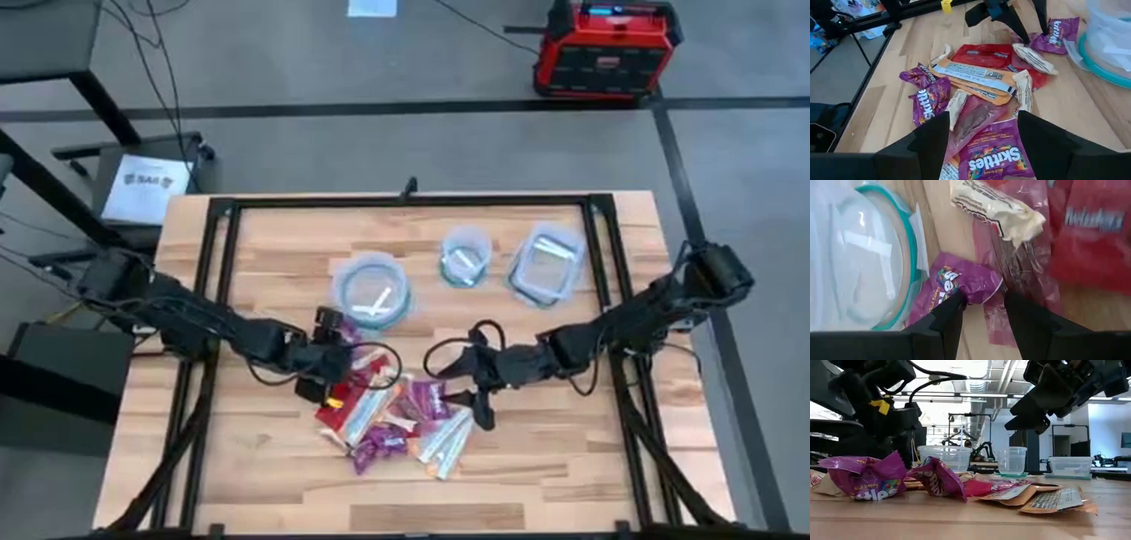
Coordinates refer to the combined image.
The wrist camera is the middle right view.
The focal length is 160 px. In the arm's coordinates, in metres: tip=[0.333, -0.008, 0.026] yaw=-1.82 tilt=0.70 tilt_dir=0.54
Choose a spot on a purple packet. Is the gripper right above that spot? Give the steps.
Purple packet: at (961, 283)
Going straight down, the gripper lands at: (992, 298)
Gap right in the picture: about -0.021 m
Gap up in the picture: about 0.011 m
Picture right, in the arm's axes = (cos(yaw), sin(yaw)) = (cos(-1.82), sin(-1.82)) = (-0.247, -0.969)
Picture up, in the arm's axes = (-sin(yaw), cos(yaw)) = (0.969, -0.247)
Move = gap right * picture right + gap up * picture up = -0.021 * (-0.247, -0.969) + 0.011 * (0.969, -0.247) = (0.016, 0.018) m
Goal = tip + move = (0.333, -0.008) + (0.016, 0.018) = (0.349, 0.010) m
Length of the move = sqrt(0.016^2 + 0.018^2) = 0.024 m
Lined up (within 0.02 m)? 0.024 >= 0.02, so no
